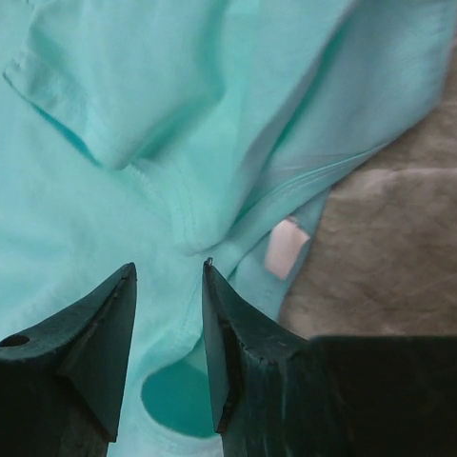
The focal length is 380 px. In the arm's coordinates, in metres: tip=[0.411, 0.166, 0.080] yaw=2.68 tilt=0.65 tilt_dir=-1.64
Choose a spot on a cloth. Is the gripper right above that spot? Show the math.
Cloth: at (171, 128)
Going straight down, the gripper lands at: (204, 230)
Offset right in the picture ≈ -0.017 m
Offset up in the picture ≈ 0.055 m
Picture right, in the arm's axes = (cos(yaw), sin(yaw)) = (cos(2.68), sin(2.68)) = (-0.895, 0.445)
Picture up, in the arm's axes = (-sin(yaw), cos(yaw)) = (-0.445, -0.895)
Move = offset right × picture right + offset up × picture up = -0.017 × (-0.895, 0.445) + 0.055 × (-0.445, -0.895) = (-0.009, -0.057) m
Target = tip + move = (0.411, 0.166) + (-0.009, -0.057) = (0.402, 0.109) m
Length of the move = √((-0.009)² + (-0.057)²) = 0.058 m
Lined up (within 0.02 m)? 0.058 ≥ 0.02, so no
